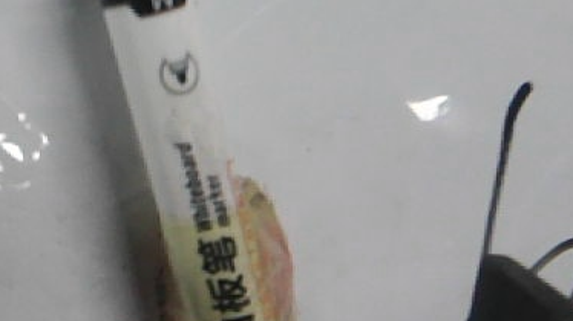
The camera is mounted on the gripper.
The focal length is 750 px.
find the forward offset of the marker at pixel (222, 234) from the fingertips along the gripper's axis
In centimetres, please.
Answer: 1.7 cm.
